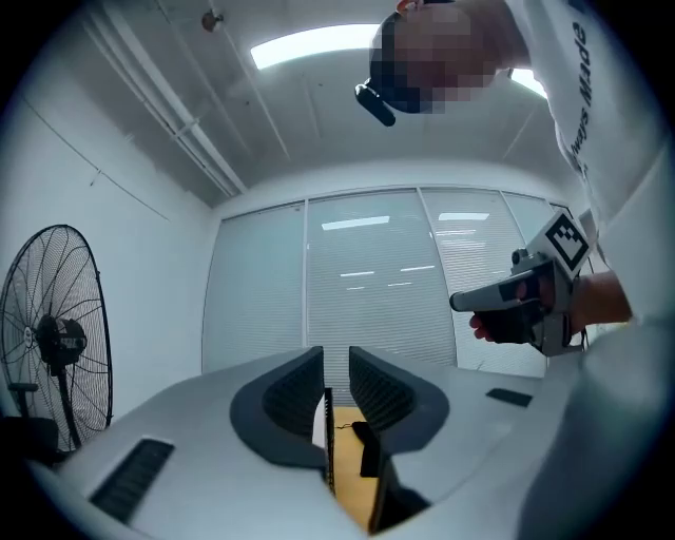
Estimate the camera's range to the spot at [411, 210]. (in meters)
1.390 meters
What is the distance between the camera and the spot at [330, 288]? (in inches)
49.0 inches
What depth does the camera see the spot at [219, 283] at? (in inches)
56.3 inches
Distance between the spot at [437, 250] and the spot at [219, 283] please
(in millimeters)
2106 millimeters
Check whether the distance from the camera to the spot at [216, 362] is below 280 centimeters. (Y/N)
Y
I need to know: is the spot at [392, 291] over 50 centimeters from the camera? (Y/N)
Y
